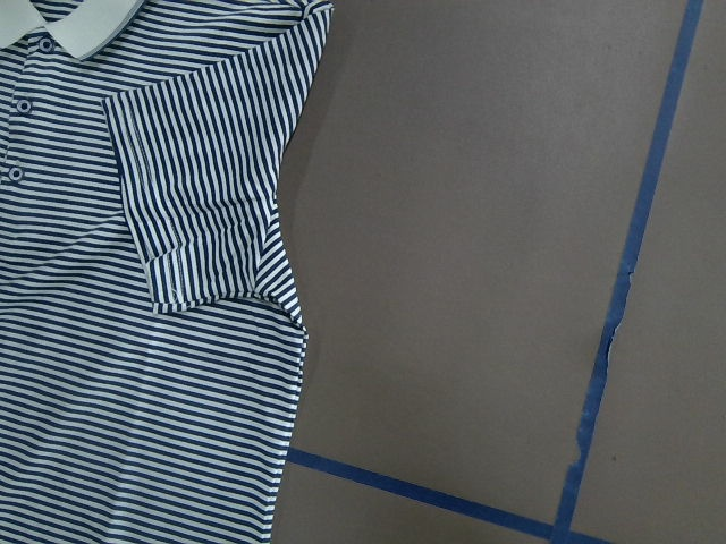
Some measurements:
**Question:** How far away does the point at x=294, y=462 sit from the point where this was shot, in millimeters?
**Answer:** 354 mm

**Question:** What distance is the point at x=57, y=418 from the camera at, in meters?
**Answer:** 0.365 m

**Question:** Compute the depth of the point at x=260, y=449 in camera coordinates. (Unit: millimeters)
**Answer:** 353 mm

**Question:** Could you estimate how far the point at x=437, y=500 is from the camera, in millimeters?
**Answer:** 346 mm

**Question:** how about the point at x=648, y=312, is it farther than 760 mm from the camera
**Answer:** no

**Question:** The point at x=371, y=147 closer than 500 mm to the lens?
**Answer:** yes

